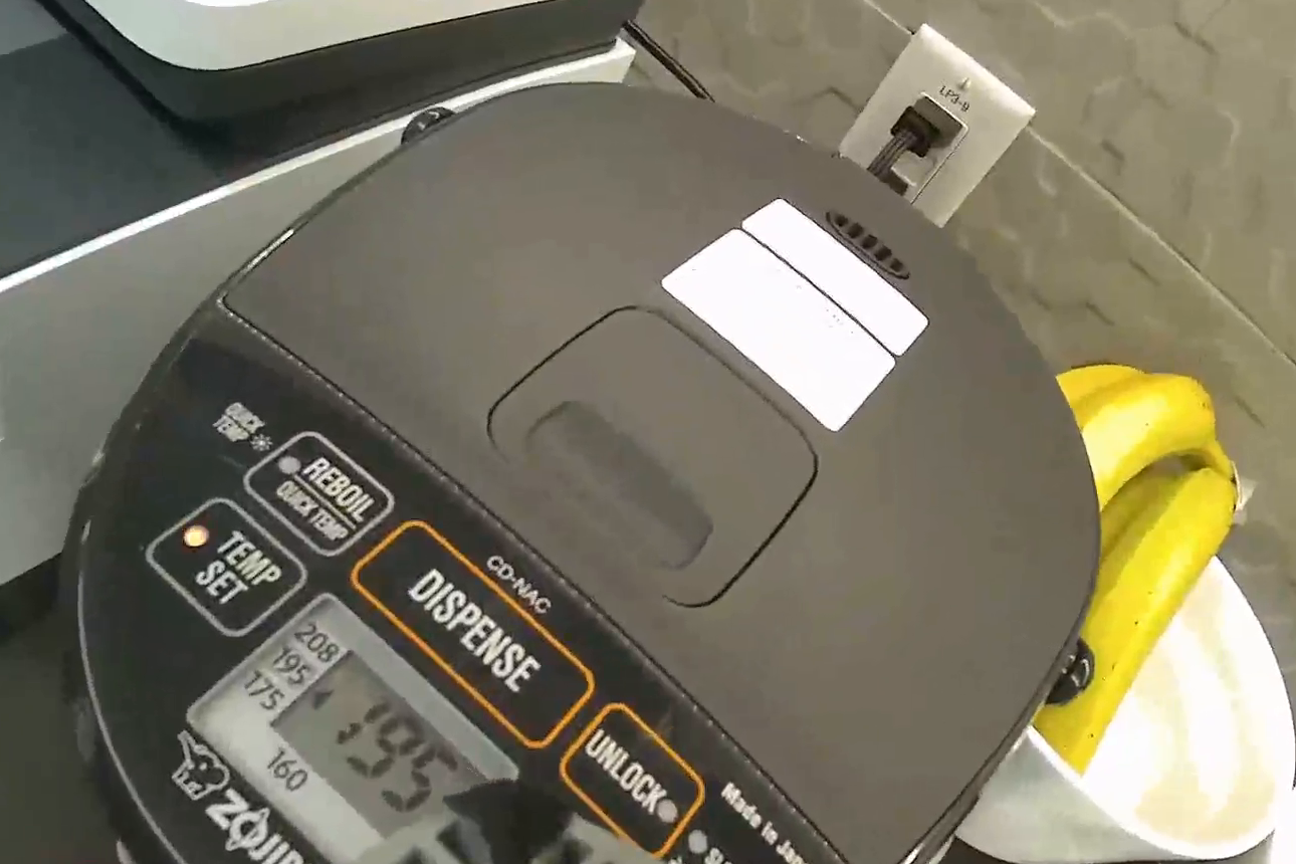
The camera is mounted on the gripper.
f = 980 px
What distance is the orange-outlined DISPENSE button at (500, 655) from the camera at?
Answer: 16 centimeters.
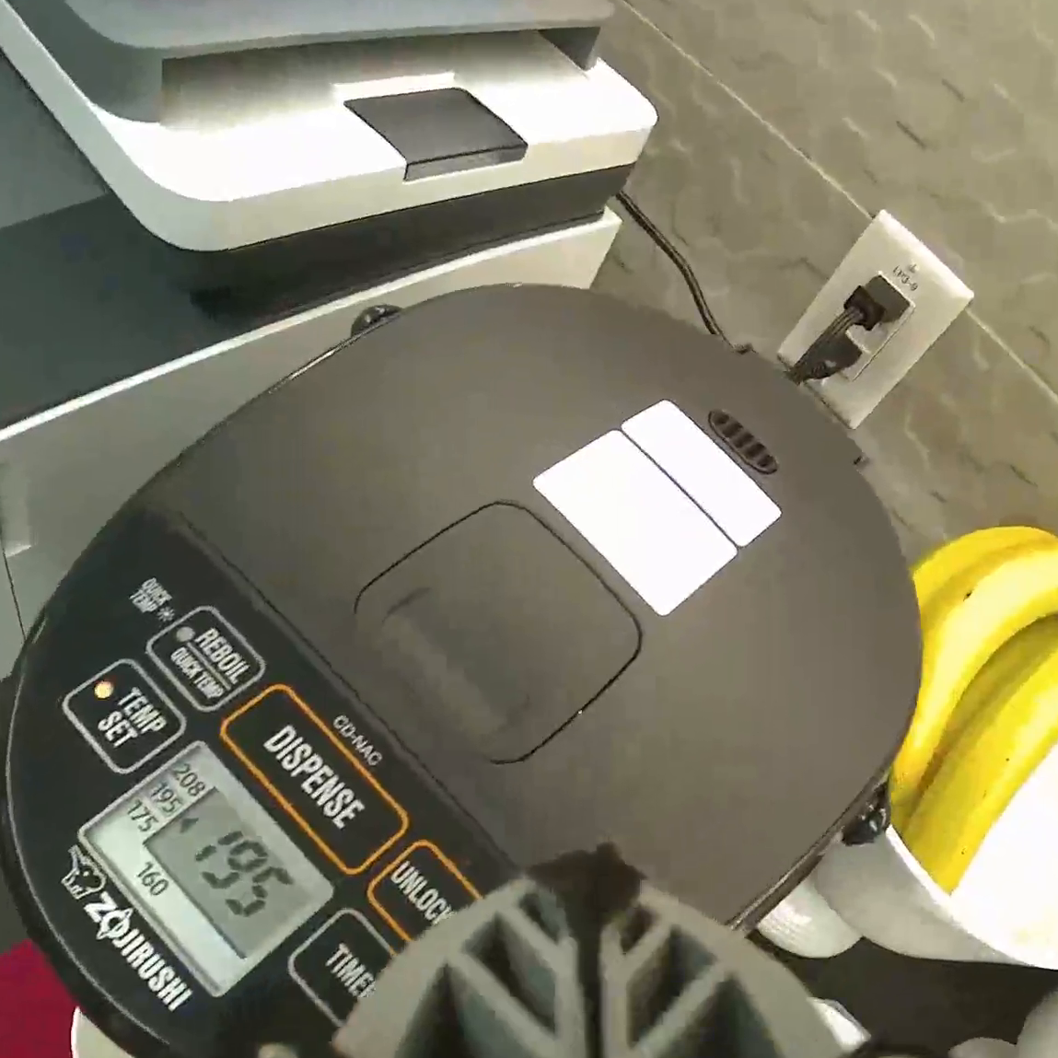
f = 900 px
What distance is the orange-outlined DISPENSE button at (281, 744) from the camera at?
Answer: 19 centimeters.
